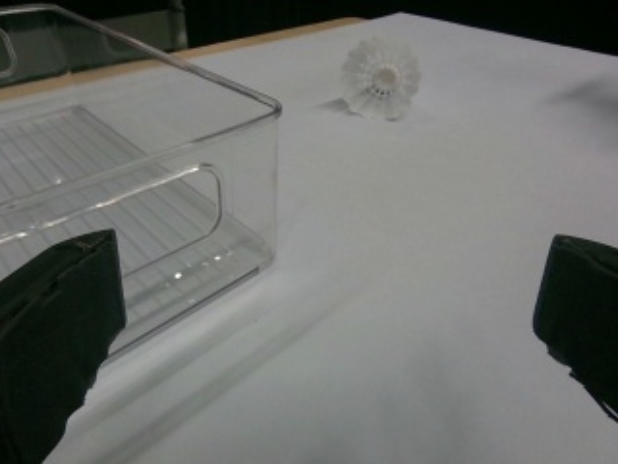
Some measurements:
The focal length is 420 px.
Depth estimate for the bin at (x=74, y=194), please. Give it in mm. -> Looks like 112mm.
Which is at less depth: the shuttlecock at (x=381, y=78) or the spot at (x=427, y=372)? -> Should be the spot at (x=427, y=372).
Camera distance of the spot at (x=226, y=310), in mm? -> I'd say 174mm.
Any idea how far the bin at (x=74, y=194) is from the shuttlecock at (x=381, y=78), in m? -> Around 0.280m, point to point.
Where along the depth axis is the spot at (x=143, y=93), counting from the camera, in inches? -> Looks like 9.5in.
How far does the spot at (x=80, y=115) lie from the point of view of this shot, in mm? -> I'd say 318mm.
